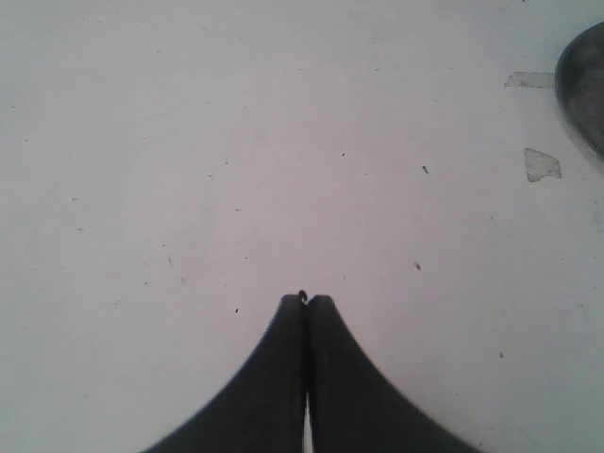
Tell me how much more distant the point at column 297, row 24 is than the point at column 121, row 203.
13.3 cm
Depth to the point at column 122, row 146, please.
36.7 cm
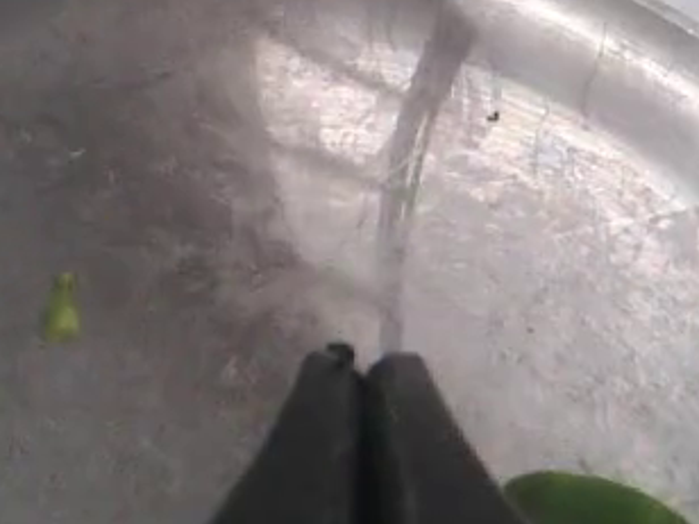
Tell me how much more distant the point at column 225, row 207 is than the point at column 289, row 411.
7.8 cm
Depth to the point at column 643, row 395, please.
19.6 cm
